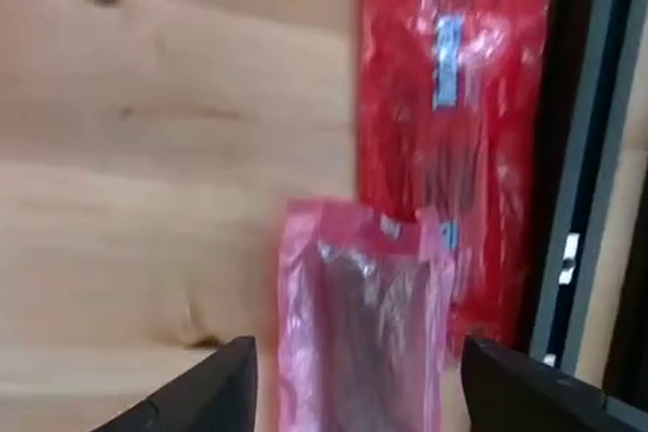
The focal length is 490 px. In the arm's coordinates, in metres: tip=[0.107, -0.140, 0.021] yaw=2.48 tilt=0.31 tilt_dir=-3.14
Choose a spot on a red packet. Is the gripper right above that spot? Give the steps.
Red packet: at (450, 151)
Going straight down, the gripper lands at: (330, 318)
Error right in the picture ~ 0.036 m
Error up in the picture ~ 0.047 m
Picture right, in the arm's axes = (cos(yaw), sin(yaw)) = (cos(2.48), sin(2.48)) = (-0.789, 0.614)
Picture up, in the arm's axes = (-sin(yaw), cos(yaw)) = (-0.614, -0.789)
Move = error right * picture right + error up * picture up = 0.036 * (-0.789, 0.614) + 0.047 * (-0.614, -0.789) = (-0.057, -0.015) m
Goal = tip + move = (0.107, -0.140) + (-0.057, -0.015) = (0.050, -0.155) m
Length of the move = sqrt((-0.057)**2 + (-0.015)**2) = 0.059 m
Lined up (within 0.02 m)? 0.059 >= 0.02, so no
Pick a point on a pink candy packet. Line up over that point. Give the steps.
Pink candy packet: at (366, 363)
Going straight down, the gripper lands at: (330, 318)
Error right in the picture ~ 0.011 m
Error up in the picture ~ -0.014 m
Picture right, in the arm's axes = (cos(yaw), sin(yaw)) = (cos(2.48), sin(2.48)) = (-0.789, 0.614)
Picture up, in the arm's axes = (-sin(yaw), cos(yaw)) = (-0.614, -0.789)
Move = error right * picture right + error up * picture up = 0.011 * (-0.789, 0.614) + (-0.014) * (-0.614, -0.789) = (0.000, 0.018) m
Goal = tip + move = (0.107, -0.140) + (0.000, 0.018) = (0.107, -0.122) m
Length of the move = sqrt(0.000**2 + 0.018**2) = 0.018 m
Lined up before moving (within 0.02 m)? 0.018 < 0.02, so yes
